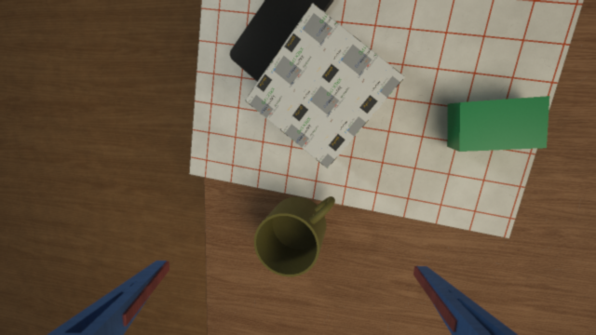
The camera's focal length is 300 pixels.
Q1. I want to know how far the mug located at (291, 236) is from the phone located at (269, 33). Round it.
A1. Straight-line distance, the mug located at (291, 236) to the phone located at (269, 33): 1 foot.

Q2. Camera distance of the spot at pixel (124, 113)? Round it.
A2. The range from the camera to the spot at pixel (124, 113) is 5 feet.

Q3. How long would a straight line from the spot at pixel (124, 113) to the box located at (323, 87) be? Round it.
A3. The real-world distance between the spot at pixel (124, 113) and the box located at (323, 87) is approximately 5 feet.

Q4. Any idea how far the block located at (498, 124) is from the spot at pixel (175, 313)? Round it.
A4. Between the block located at (498, 124) and the spot at pixel (175, 313), the distance is 6 feet.

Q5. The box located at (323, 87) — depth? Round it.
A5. The range from the camera to the box located at (323, 87) is 1 foot.

